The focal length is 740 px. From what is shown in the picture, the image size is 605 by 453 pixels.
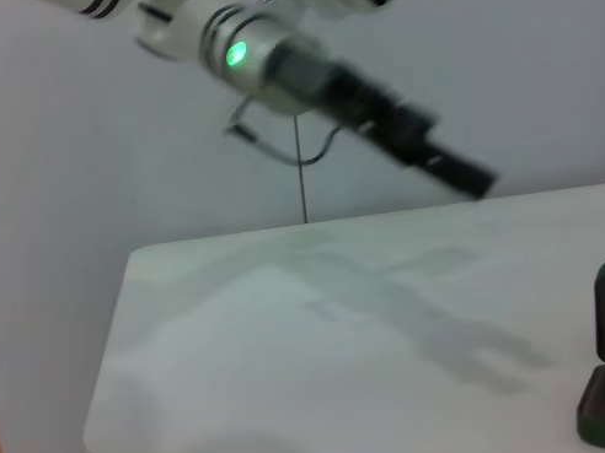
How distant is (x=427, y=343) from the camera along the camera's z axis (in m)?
0.559

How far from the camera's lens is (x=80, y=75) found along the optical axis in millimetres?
805

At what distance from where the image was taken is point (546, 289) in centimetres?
64.2

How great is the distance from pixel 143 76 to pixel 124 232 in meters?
0.184

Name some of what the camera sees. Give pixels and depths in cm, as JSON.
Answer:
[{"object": "white partition", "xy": [6, 298], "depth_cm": 88.2}]

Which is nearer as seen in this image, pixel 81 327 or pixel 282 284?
pixel 282 284

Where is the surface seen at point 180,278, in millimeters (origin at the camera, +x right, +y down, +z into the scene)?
(-119, 50, 718)

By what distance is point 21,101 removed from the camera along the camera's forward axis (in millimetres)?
805

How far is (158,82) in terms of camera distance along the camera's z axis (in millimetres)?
819

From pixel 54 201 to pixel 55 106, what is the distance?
111 millimetres

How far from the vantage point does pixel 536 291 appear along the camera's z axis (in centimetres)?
63.8

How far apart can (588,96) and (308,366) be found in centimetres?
55.8

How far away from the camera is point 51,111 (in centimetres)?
81.3

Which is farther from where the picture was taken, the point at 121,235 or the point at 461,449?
the point at 121,235

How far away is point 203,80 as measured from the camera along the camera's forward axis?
82.4 cm

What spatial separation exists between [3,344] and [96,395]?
44.8cm

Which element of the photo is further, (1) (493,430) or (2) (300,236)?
(2) (300,236)

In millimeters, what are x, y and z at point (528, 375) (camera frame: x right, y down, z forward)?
(151, 100, 508)
